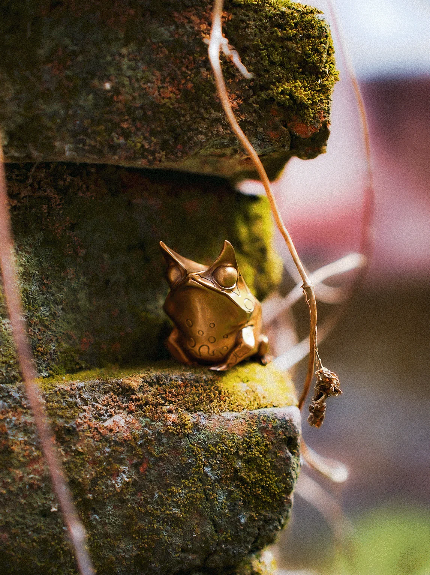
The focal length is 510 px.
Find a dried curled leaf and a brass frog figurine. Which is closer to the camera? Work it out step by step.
Dried curled leaf: pixel (322, 394), depth ≈ 18.2 cm
Brass frog figurine: pixel (213, 313), depth ≈ 20.6 cm
Compare the depths: 18.2 < 20.6
Answer: dried curled leaf
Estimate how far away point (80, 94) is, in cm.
18.7
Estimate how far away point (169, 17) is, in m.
0.195
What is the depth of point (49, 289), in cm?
20.5
